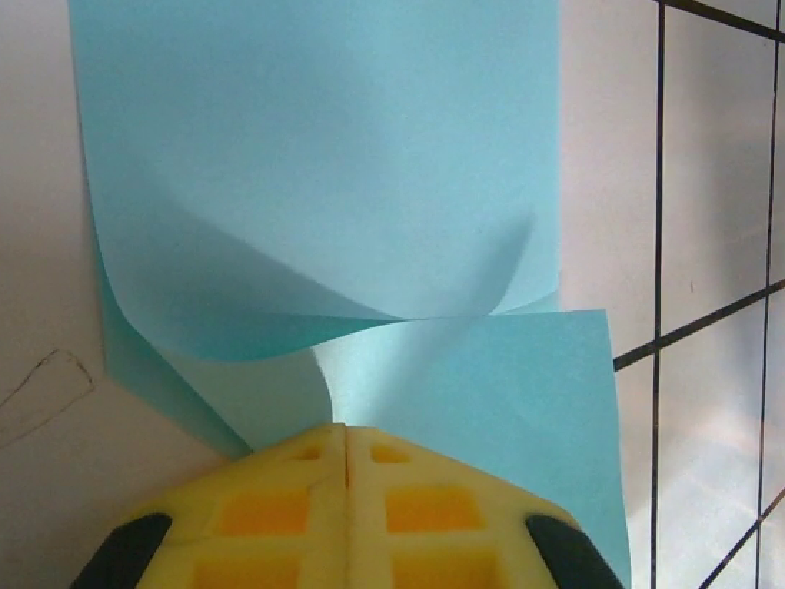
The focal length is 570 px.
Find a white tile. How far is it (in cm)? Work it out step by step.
Position in the image: (719, 66)
Edge pixels: (714, 309), (720, 24)
Size in the image = sqrt((720 - 714)**2 + (309 - 24)**2) = 285 px
Physical size ~ 9.5 cm
Distance = focal length * physical size / size in the image = 570 * 9.5 / 285 = 19.0 cm
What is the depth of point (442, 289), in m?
0.109
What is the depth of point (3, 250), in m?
0.064
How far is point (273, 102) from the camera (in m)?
0.084
